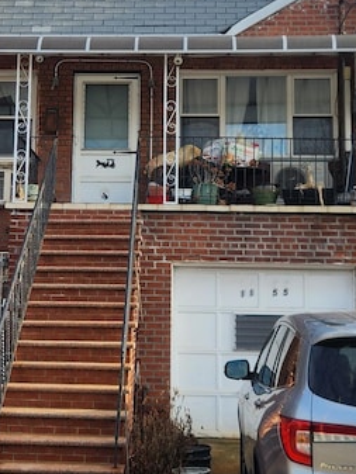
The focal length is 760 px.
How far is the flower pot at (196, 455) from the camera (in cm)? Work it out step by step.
Edges: (182, 458), (211, 458)
Real size ≈ 27.1 cm
Size in pixels = 211 − 182 = 29 px
Depth = focal length × real size / size in pixels = 760 × 27.1 / 29 = 710.2 cm
